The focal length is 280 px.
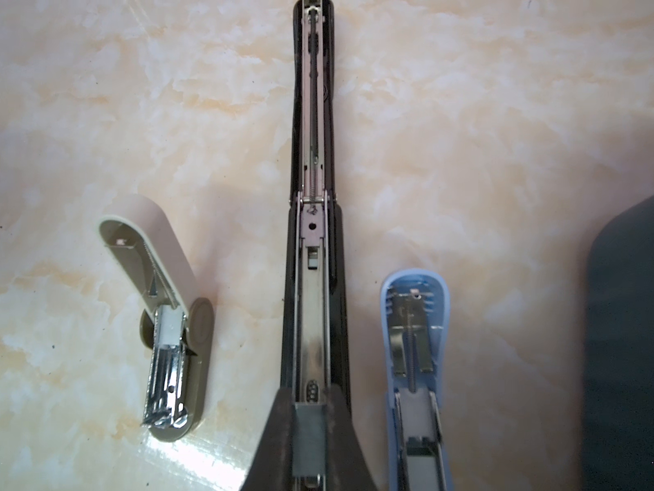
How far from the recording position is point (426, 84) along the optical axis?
192 millimetres

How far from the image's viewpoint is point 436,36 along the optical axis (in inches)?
8.02

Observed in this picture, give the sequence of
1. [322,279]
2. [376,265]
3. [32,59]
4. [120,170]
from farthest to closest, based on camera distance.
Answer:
[32,59], [120,170], [376,265], [322,279]

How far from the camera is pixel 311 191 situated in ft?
0.472

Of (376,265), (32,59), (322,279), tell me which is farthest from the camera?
(32,59)

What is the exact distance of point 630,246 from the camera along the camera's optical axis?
0.124m

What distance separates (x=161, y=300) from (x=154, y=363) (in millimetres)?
29

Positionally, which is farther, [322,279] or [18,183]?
[18,183]

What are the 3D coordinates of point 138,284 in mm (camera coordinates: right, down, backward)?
(-87, 17, -120)

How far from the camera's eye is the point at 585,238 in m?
0.159

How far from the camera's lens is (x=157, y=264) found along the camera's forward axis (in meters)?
0.111

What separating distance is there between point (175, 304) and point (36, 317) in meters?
0.109

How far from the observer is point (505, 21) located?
20.4cm

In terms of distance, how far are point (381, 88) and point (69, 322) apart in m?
0.246

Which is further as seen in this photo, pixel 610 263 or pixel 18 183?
pixel 18 183

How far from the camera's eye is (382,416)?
138 mm

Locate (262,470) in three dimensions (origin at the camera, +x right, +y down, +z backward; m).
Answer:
(-0.015, 0.047, -0.060)

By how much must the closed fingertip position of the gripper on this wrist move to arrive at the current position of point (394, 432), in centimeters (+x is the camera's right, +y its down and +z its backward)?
(3.9, 2.9, -3.4)

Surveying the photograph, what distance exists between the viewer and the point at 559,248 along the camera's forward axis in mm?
158

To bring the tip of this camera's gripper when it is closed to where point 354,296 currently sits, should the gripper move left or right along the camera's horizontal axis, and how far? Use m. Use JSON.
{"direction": "right", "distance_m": 0.023}

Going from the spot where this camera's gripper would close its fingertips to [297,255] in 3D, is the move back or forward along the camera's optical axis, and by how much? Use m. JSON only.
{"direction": "forward", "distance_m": 0.038}

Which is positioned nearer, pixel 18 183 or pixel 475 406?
pixel 475 406

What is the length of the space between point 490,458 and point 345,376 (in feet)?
0.250

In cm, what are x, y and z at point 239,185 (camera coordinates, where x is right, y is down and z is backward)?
(-5.8, -3.7, -17.7)

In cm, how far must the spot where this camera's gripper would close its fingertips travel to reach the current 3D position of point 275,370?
5.6

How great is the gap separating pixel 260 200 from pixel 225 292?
5.8 cm

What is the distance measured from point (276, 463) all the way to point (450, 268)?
0.420 ft
